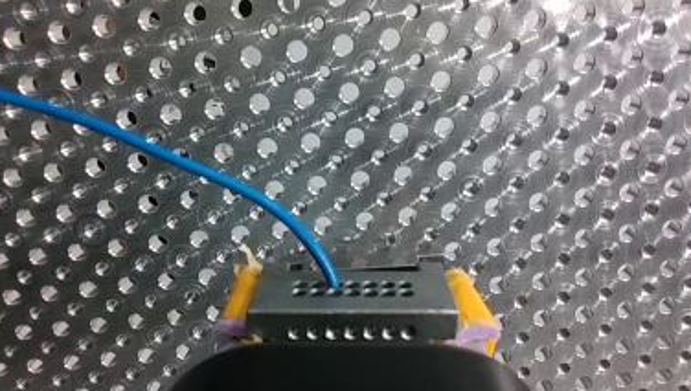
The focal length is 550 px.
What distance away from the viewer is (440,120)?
0.798 feet

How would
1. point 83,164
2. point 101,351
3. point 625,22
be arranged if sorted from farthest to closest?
point 101,351
point 83,164
point 625,22

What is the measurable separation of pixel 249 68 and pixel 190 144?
44 millimetres

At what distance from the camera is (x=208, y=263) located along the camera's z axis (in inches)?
10.50

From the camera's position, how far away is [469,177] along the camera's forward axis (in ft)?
0.82

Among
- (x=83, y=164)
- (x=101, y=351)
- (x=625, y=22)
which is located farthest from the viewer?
(x=101, y=351)

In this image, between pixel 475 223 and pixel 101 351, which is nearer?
pixel 475 223

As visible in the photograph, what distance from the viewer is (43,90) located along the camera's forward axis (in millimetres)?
245

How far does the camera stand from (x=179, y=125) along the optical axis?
24.8 cm

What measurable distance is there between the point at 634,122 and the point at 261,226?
17.2 centimetres

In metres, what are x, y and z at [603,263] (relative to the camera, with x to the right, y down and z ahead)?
(0.121, 0.032, 0.260)

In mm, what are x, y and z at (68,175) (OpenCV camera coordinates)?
(-127, -9, 256)

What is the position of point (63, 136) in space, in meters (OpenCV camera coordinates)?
(-0.127, -0.026, 0.251)

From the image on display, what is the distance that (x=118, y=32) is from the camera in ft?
0.78

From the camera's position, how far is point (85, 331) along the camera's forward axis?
0.917ft

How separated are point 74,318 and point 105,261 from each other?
0.04m

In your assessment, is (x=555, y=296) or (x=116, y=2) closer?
(x=116, y=2)

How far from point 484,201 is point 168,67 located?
152 mm

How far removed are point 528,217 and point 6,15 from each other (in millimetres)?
245

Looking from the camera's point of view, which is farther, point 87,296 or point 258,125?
point 87,296

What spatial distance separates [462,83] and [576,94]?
0.160 feet

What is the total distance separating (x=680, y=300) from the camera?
264 mm

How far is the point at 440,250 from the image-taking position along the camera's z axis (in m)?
0.26
